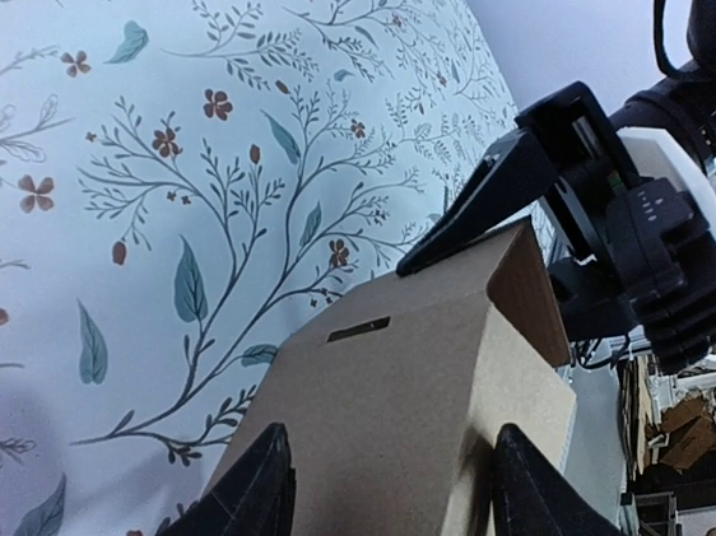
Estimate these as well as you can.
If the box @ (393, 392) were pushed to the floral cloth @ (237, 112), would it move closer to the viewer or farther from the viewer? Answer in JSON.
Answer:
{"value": "farther"}
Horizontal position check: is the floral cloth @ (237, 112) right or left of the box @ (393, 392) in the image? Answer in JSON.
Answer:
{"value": "left"}
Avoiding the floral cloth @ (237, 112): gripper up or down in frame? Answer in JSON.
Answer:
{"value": "down"}
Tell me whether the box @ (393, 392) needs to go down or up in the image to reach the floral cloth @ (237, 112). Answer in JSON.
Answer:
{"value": "up"}
